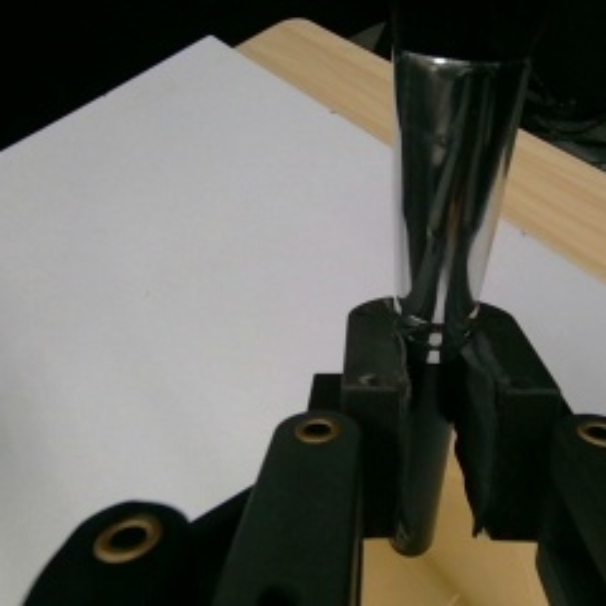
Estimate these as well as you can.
the silver ferrule aperture needed: 1.5 cm.
